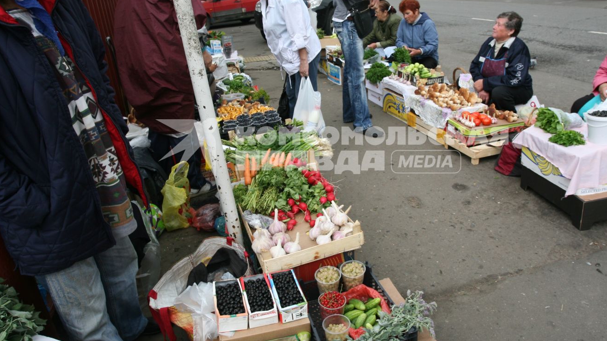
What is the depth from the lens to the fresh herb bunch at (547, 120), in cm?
399.8
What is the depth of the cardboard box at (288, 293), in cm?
236.7
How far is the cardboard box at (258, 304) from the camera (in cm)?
234.4
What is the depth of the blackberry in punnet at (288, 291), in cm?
251.0
